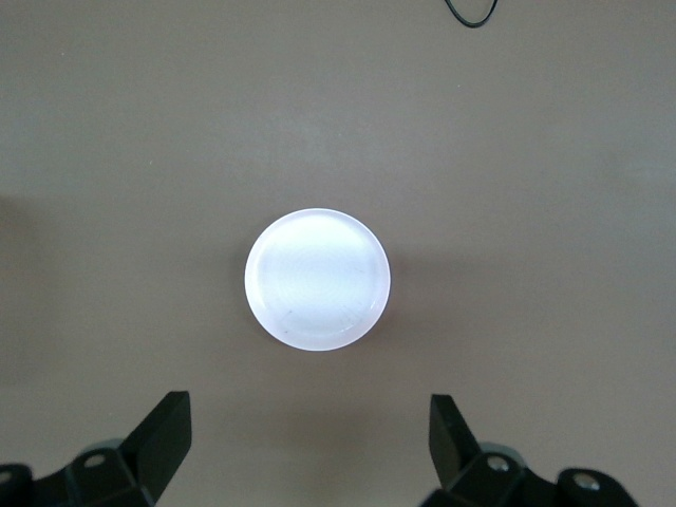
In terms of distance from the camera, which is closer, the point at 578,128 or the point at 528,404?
the point at 578,128

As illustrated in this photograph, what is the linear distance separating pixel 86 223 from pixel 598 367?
28.20 inches

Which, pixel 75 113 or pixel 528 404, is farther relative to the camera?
pixel 528 404

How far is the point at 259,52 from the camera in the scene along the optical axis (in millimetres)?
500

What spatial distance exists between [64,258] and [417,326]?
47.3 cm

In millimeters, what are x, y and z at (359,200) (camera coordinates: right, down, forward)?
(24, -71, 526)

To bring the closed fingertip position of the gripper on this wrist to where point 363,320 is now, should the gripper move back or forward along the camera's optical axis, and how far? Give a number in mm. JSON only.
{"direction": "forward", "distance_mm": 375}

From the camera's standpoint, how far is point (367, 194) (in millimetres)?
526

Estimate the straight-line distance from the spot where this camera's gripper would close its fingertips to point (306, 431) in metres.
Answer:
0.446

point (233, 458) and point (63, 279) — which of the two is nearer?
point (63, 279)

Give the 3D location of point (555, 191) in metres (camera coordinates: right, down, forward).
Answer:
(0.280, -0.083, 0.530)

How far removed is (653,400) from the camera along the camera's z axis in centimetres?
57.1

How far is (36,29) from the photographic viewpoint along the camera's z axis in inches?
19.32

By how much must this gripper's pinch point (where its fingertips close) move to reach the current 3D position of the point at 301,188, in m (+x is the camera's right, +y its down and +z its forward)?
(-0.039, -0.145, 0.359)

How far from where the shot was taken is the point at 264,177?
520 mm

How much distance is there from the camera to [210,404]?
1.836 ft

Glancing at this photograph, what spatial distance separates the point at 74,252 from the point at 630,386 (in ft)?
2.549

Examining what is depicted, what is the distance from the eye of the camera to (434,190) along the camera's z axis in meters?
0.527

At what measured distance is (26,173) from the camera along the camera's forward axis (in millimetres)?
512

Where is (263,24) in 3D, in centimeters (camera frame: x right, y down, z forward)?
(-9.4, -28.2, 49.6)

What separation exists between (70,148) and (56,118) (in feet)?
0.126

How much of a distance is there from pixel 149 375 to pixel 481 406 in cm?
45.8

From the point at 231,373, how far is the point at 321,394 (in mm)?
126

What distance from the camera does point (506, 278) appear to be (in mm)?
544

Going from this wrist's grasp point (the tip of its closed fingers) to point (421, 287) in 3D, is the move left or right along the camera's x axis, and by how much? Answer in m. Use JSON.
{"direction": "right", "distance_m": 0.119}
